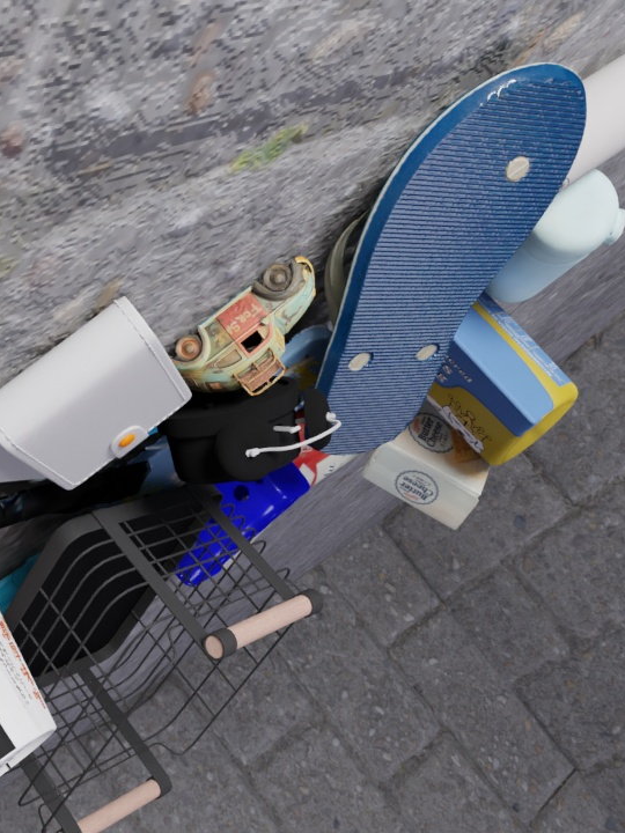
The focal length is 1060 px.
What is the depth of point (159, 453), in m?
0.743
